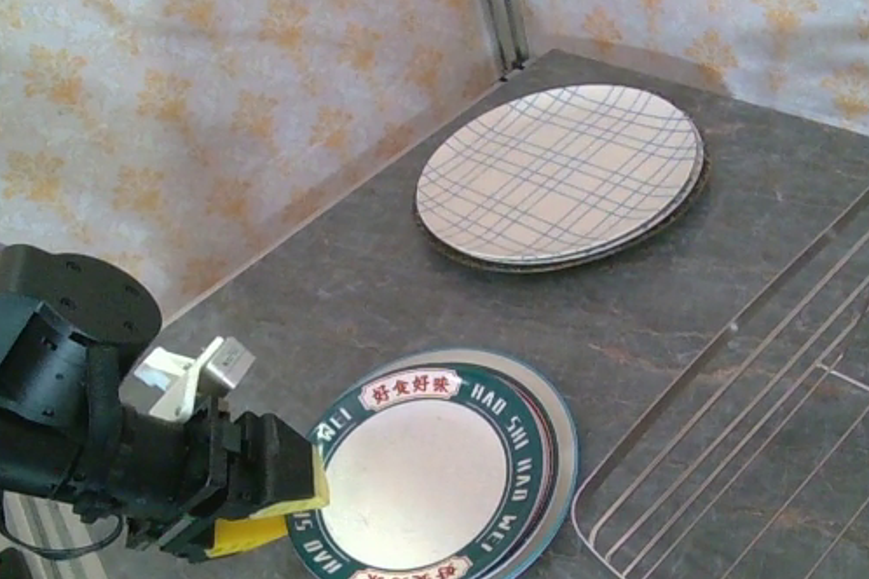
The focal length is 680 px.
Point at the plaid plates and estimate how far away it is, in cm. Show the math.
Pixel: (559, 170)
Edge pixels: (419, 218), (701, 137)
Size in pixels = √((701 - 419)² + (218 - 137)²) = 293 px
True size ≈ 25.5 cm
Distance = focal length · true size / size in pixels = 680 · 25.5 / 293 = 59.2 cm
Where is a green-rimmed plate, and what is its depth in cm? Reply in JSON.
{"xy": [419, 483], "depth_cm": 47.1}
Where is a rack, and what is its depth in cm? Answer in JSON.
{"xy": [838, 396], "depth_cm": 43.8}
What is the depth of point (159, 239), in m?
0.72
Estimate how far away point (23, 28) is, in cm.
56.5
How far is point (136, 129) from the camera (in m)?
0.66
